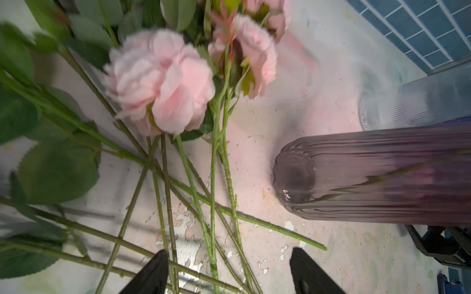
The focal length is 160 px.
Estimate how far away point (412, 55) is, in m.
0.51
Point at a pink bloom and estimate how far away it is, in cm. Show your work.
Position in the image: (157, 81)
Endpoints: (109, 96), (210, 69)
Span in the image = sqrt((210 - 109)^2 + (96 - 69)^2) = 105 px
Physical span ≈ 7.0 cm
Distance = focal length * physical span / span in the image = 160 * 7.0 / 105 = 10.7 cm
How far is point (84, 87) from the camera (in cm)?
14.3
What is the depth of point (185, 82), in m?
0.11
